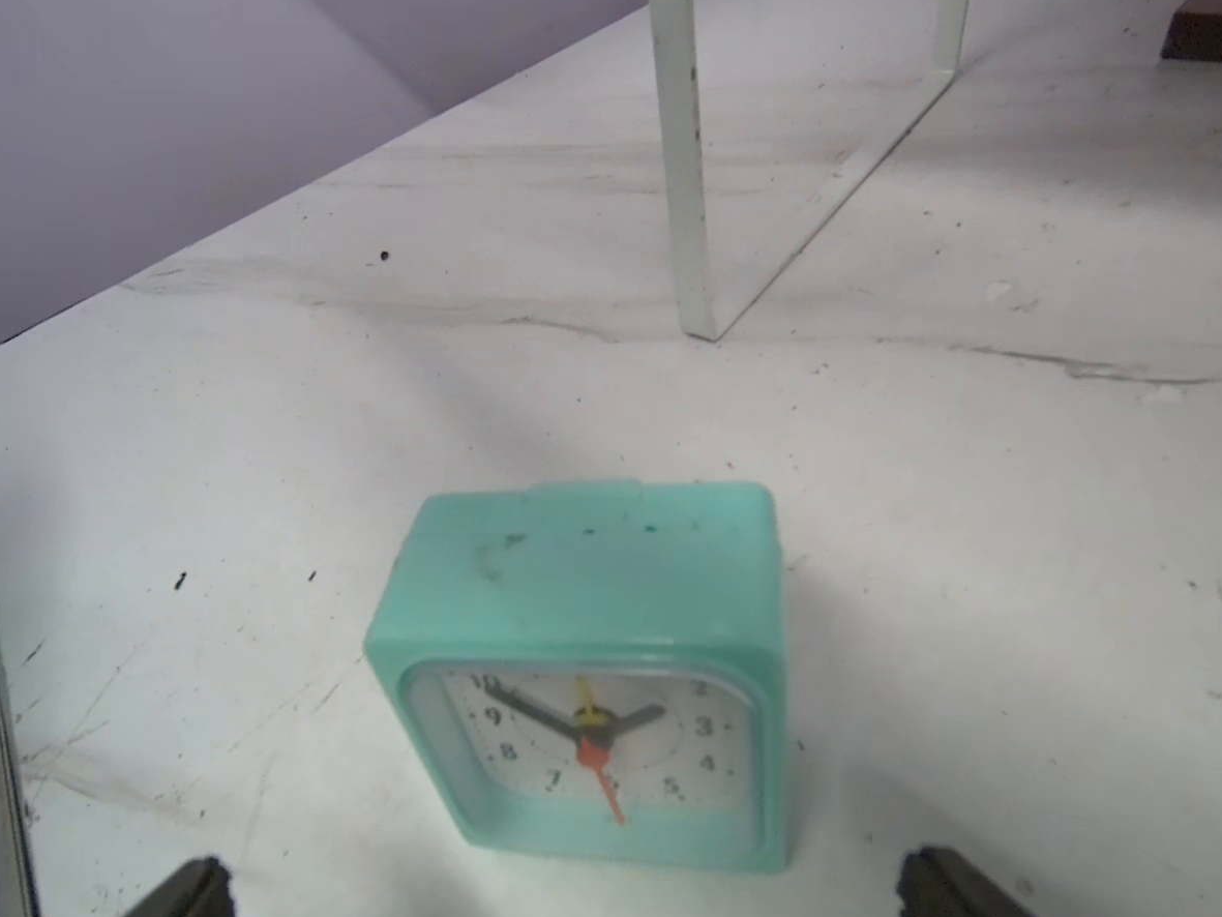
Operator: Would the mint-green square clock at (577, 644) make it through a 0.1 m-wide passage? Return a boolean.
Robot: true
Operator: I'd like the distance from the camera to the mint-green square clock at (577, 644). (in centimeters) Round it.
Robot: The mint-green square clock at (577, 644) is at a depth of 9 cm.
